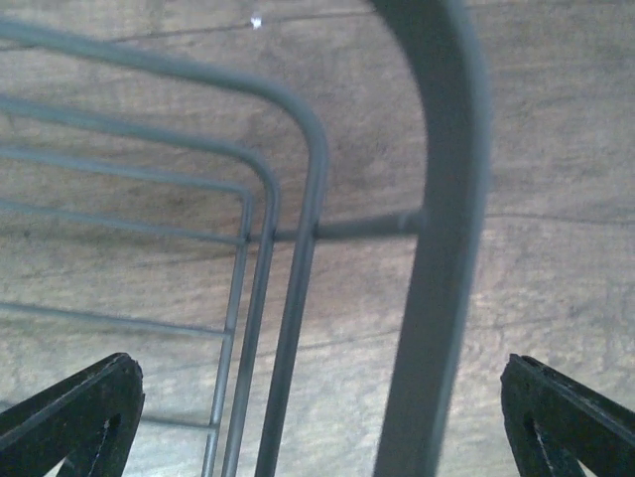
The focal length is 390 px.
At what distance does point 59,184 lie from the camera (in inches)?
5.29

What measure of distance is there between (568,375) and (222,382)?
0.487 ft

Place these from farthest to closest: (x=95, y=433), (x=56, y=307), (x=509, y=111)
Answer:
(x=509, y=111) > (x=56, y=307) > (x=95, y=433)

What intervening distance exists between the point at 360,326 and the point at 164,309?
0.075 meters

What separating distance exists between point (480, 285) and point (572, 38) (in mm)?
112

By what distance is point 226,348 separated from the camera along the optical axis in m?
0.146

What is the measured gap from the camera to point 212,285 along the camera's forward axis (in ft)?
0.472

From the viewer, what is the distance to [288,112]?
14.4 centimetres

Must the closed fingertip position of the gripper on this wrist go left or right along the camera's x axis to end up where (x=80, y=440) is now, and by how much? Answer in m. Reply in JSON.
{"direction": "left", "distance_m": 0.046}

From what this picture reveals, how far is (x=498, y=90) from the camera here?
159 mm

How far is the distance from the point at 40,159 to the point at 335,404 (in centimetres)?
14.1

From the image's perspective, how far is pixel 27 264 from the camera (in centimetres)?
13.4

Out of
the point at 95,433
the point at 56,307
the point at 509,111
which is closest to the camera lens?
the point at 95,433

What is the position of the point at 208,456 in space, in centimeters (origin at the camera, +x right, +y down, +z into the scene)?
(-4.1, 8.3, 14.6)

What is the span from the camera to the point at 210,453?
0.480 feet

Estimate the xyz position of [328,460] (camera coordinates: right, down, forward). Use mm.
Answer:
(5, 89, 154)

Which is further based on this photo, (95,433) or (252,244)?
(252,244)

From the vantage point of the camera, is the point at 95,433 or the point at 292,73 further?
the point at 292,73

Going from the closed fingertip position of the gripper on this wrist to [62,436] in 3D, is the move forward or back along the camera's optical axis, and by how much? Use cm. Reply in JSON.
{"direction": "back", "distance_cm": 2.8}

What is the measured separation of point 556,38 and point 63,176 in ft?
0.662

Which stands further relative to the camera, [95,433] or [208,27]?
[208,27]

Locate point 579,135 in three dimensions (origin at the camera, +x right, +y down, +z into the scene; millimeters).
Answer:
(114, -44, 165)

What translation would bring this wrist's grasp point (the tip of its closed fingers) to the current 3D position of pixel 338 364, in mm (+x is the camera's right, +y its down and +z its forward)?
(8, 15, 58)

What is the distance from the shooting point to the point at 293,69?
0.145 metres

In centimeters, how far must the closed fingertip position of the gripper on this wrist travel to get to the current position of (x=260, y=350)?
5.8

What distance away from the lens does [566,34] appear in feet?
0.532

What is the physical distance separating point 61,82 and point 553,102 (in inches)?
7.55
